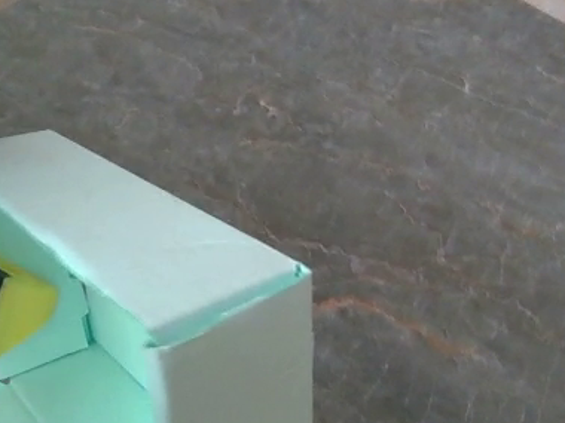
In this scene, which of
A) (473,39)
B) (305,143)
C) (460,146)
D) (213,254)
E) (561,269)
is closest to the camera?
(213,254)

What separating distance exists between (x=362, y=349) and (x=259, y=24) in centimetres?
30.2

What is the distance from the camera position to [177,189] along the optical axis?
391 mm

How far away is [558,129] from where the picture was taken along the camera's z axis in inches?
14.45

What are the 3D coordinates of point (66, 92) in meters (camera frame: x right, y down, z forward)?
(-0.169, -0.092, 0.478)

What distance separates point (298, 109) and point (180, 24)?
0.513 ft

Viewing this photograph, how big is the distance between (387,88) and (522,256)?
0.164 metres

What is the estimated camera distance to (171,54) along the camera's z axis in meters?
0.485

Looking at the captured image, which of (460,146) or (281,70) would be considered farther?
(281,70)

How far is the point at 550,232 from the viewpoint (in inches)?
12.62

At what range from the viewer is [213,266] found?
13.5 cm

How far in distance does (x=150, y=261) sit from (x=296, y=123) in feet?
0.937

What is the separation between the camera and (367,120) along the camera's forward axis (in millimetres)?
401

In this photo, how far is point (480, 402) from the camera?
0.269 meters

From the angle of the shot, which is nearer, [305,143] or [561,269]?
[561,269]

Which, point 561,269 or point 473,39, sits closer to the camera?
point 561,269

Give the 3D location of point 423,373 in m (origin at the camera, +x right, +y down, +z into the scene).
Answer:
(0.071, 0.082, 0.284)

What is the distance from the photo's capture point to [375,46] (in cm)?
44.9

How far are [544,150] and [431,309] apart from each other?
13.6 cm

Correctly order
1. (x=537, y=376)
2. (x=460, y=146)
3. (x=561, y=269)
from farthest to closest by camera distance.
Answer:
(x=460, y=146), (x=561, y=269), (x=537, y=376)

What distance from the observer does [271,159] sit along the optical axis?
0.393 metres

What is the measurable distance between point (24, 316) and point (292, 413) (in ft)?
0.414

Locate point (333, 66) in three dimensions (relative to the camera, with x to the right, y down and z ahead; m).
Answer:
(0.039, -0.108, 0.442)
